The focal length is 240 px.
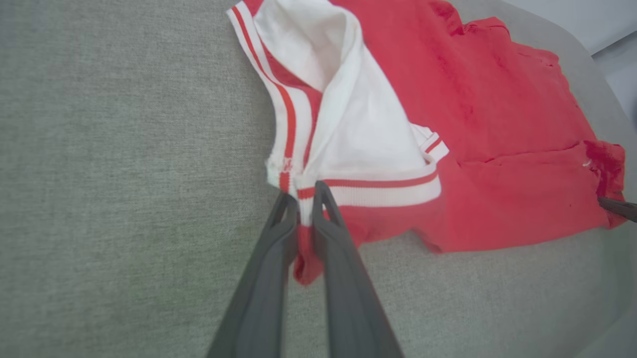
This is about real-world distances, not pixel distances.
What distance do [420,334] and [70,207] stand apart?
213mm

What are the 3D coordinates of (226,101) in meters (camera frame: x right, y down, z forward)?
(-0.057, -0.044, 0.154)

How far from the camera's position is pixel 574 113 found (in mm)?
311

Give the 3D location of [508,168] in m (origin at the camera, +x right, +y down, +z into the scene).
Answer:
(0.176, -0.002, 0.221)

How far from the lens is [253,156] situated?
0.487 ft

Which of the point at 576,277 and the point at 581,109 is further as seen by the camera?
the point at 581,109

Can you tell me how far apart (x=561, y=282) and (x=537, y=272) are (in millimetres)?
42

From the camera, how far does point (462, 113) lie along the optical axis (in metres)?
0.22

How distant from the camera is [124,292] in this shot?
11.1 cm

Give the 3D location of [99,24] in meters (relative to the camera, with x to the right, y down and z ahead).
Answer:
(-0.136, -0.092, 0.145)

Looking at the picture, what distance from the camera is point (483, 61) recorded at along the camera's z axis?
10.40 inches

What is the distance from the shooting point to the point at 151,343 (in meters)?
0.11

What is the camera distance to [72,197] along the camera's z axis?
114 millimetres

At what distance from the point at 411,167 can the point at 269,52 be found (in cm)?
11.4

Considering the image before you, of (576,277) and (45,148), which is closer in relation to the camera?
(45,148)

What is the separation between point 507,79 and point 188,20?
1.071 ft

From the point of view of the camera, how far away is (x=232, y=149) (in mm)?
146

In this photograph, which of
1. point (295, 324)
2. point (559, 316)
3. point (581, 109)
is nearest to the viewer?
point (295, 324)

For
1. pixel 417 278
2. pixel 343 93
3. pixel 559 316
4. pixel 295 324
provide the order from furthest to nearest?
1. pixel 559 316
2. pixel 417 278
3. pixel 295 324
4. pixel 343 93

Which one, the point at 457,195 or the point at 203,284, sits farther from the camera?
the point at 457,195

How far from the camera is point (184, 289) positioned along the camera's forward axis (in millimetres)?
120

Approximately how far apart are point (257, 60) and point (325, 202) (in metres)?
0.11

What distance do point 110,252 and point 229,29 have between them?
0.16 meters
